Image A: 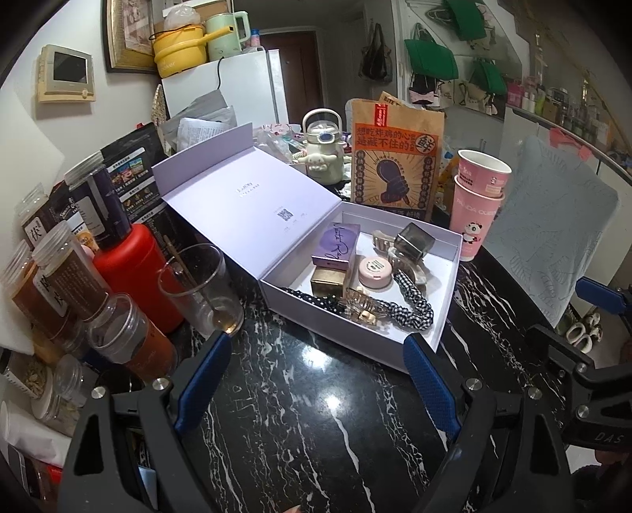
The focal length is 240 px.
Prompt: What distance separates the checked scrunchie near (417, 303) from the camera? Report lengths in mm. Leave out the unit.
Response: 289

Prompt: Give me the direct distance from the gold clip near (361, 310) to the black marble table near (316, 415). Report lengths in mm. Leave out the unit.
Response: 131

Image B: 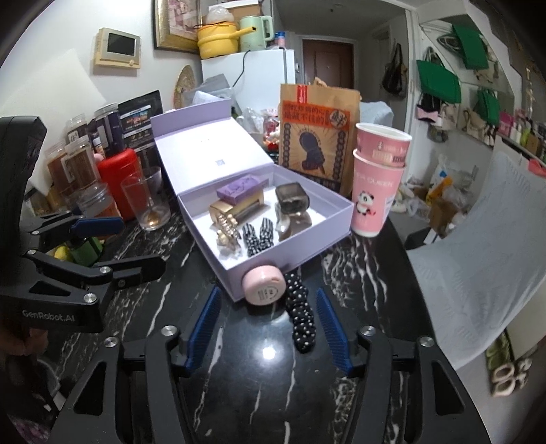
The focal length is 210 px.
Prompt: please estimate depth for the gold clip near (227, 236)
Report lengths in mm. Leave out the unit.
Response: 301

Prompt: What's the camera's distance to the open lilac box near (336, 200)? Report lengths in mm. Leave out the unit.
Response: 337

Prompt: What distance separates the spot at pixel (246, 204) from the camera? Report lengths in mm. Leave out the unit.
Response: 371

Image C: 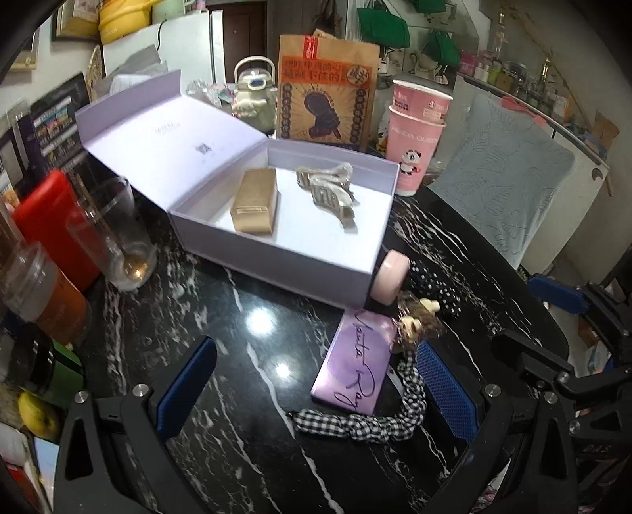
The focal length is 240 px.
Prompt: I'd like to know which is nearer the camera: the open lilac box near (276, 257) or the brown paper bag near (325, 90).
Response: open lilac box

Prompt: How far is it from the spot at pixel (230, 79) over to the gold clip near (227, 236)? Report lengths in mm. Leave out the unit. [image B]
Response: 1018

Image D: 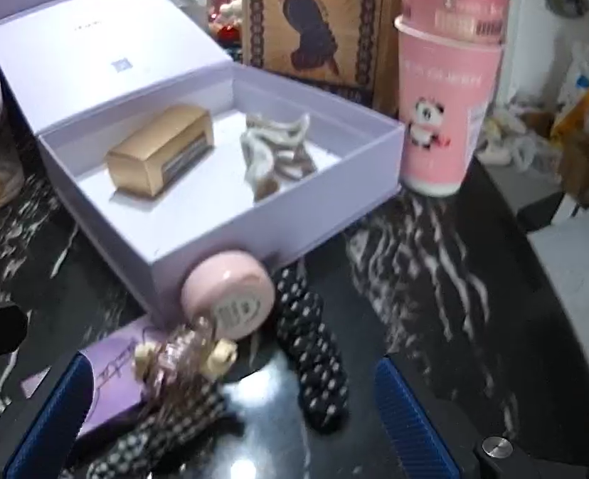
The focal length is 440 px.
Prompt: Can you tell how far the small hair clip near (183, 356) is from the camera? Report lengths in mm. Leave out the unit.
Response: 185

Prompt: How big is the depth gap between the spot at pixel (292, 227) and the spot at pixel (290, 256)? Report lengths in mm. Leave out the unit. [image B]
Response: 84

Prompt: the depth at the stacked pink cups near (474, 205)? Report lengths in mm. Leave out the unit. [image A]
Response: 287

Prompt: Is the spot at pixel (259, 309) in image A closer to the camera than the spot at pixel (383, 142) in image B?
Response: no

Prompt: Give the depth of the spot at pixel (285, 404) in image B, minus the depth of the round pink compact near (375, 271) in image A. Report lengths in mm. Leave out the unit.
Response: -181

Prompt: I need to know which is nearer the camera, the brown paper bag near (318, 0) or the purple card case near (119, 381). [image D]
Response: purple card case

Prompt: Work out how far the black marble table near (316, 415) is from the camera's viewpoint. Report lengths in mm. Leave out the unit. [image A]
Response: 225

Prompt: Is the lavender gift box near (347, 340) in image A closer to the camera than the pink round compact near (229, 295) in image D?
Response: no

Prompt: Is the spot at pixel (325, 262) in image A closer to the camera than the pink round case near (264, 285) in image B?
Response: no

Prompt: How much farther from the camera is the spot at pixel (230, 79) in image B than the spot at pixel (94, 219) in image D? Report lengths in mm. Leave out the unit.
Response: 618

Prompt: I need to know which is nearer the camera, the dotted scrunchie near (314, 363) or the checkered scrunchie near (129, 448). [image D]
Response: checkered scrunchie

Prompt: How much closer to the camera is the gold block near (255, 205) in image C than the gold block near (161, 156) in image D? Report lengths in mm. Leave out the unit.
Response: 76

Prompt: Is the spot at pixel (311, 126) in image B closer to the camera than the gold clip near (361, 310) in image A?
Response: no

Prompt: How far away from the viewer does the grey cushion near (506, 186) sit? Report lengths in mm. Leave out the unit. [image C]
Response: 602

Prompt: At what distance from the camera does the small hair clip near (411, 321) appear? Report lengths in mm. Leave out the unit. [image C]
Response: 165

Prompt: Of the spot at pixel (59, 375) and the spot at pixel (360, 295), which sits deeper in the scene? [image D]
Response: spot at pixel (360, 295)

